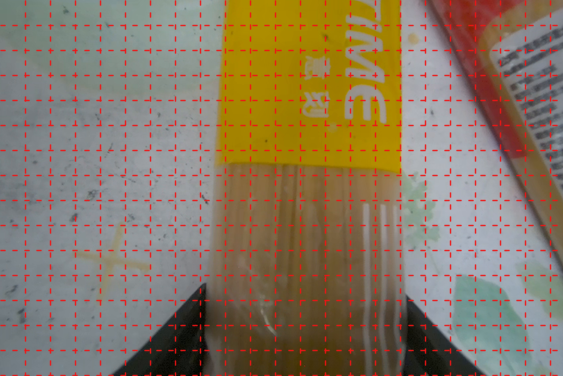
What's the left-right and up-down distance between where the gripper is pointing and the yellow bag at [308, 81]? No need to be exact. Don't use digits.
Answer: right zero centimetres and up eight centimetres
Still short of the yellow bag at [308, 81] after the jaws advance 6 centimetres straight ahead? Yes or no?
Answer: no
